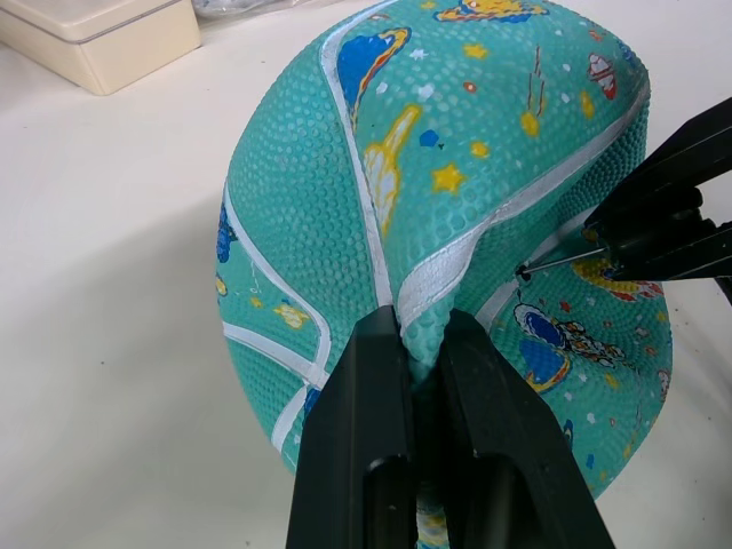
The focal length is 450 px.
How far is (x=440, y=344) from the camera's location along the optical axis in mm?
74

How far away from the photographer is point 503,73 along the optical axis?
8.8 centimetres

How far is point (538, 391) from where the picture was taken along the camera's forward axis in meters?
0.105

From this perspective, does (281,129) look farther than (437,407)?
Yes

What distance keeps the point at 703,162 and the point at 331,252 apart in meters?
0.106

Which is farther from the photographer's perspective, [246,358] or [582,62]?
[246,358]

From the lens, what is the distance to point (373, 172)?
0.288ft

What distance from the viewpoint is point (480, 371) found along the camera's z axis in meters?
0.067

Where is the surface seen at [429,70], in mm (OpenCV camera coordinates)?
(12, -39, 86)

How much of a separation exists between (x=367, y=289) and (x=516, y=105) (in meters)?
0.048

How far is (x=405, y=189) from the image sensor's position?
0.080 meters

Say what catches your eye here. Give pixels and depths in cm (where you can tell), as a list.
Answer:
- needle (562, 261)
- ball (459, 205): 7.5 cm

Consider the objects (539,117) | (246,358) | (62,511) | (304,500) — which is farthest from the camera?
(62,511)

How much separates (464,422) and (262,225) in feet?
0.250

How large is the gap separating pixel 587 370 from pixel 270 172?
0.096 metres

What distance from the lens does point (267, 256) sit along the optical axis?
0.119 m

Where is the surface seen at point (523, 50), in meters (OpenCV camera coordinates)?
(0.033, -0.046, 0.093)

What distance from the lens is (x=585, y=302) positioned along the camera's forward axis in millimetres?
142
